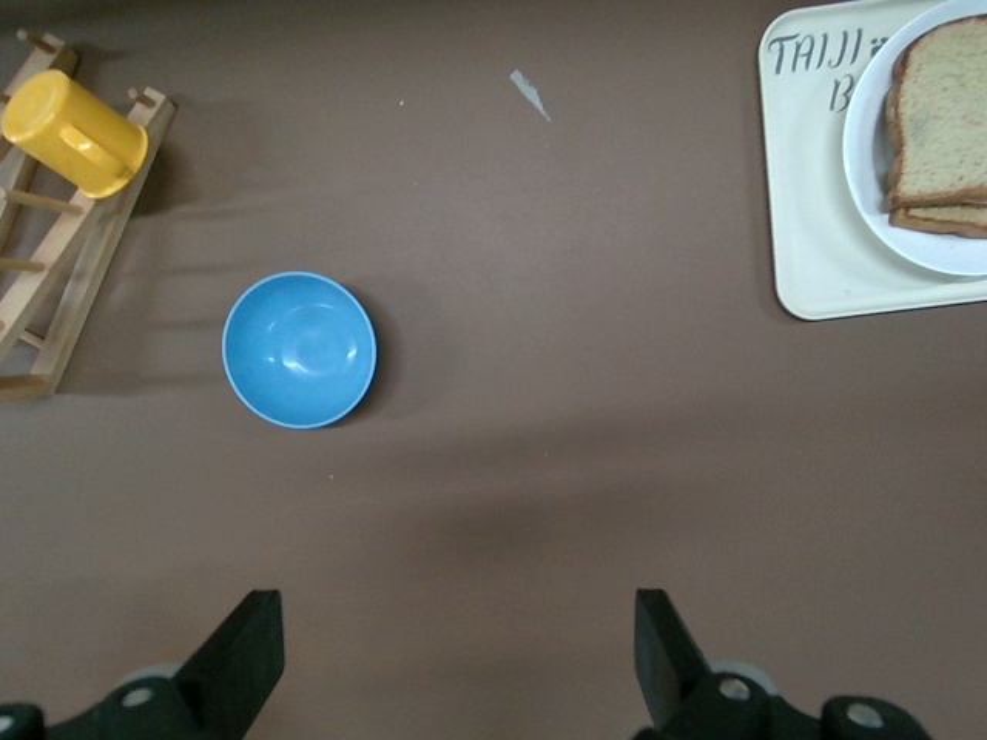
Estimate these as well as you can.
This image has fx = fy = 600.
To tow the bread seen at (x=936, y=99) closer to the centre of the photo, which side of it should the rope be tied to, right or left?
Left
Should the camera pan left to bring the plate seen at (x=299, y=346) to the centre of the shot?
Yes
